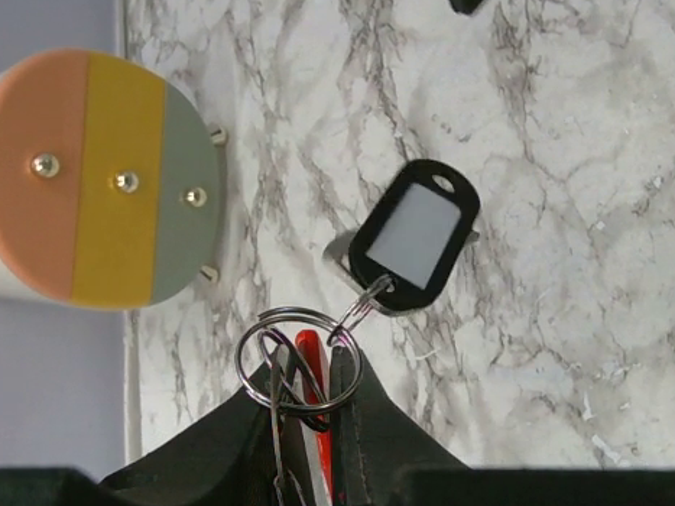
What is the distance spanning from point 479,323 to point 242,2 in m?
0.444

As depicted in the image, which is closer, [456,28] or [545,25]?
[545,25]

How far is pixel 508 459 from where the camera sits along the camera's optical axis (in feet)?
1.521

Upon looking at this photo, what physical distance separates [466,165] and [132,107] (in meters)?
0.308

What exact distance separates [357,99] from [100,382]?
0.460 meters

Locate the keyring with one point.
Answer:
(298, 359)

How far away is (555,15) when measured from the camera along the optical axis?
1.562 feet

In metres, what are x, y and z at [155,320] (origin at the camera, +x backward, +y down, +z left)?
(-0.744, 0.080, 0.216)

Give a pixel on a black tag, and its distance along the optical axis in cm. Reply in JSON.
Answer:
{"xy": [416, 236], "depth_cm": 14.4}

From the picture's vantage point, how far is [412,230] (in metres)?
0.144

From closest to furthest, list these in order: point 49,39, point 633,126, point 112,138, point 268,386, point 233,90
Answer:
1. point 268,386
2. point 633,126
3. point 112,138
4. point 233,90
5. point 49,39

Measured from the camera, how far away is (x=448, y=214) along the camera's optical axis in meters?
0.148

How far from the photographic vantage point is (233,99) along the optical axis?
2.269 ft

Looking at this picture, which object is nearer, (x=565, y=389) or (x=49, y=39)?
(x=565, y=389)

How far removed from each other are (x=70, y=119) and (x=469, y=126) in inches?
13.17

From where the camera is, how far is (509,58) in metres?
0.496

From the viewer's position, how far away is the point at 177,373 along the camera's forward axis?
710 mm

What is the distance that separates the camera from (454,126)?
1.708 feet

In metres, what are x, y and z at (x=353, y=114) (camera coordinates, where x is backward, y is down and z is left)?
(-0.587, -0.127, -0.015)
